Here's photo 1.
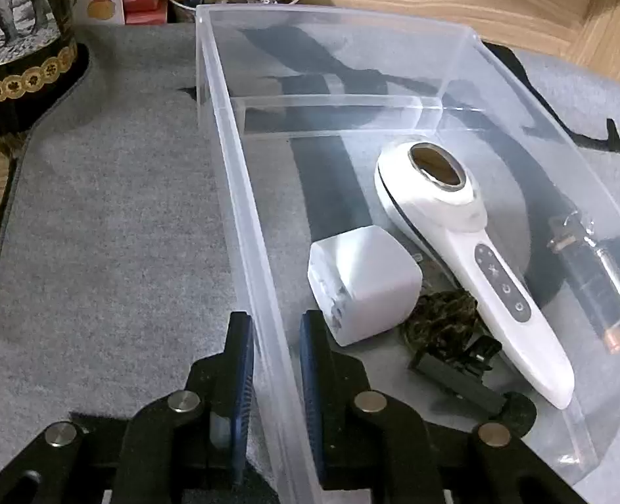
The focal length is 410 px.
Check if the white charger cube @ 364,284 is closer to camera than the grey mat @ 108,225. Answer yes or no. yes
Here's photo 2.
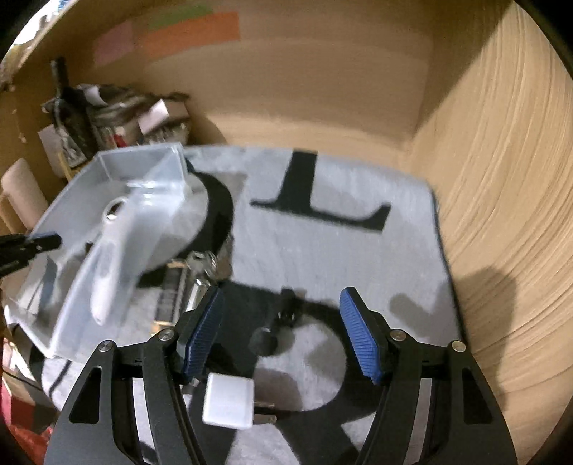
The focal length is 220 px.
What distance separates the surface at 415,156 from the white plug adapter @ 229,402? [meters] 0.419 m
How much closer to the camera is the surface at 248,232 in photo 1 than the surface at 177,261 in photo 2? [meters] 0.097 m
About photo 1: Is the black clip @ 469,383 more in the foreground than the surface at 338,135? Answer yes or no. yes
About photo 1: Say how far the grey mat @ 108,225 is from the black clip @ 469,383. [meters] 0.178 m
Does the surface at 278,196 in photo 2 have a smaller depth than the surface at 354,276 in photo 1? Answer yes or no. no
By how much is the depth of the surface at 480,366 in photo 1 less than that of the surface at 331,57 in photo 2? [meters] 0.103 m
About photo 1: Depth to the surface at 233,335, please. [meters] 0.100 m
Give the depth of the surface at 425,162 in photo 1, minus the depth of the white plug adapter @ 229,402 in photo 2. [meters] 0.078 m
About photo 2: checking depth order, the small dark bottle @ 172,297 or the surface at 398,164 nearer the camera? the small dark bottle @ 172,297
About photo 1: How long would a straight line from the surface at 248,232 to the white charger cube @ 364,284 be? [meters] 0.053 m
